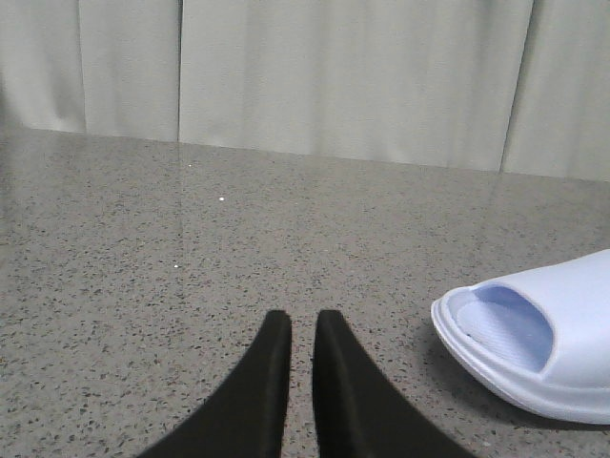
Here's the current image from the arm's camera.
- Is the slipper at pixel (528, 331) rightward of where the gripper currently is? (yes/no)
- Yes
- If the hand keeps moving straight where it points, how far until the fingertips are level with the slipper at pixel (528, 331) in millimetres? Roughly is fine. Tell me briefly.
- 116 mm from the fingertips.
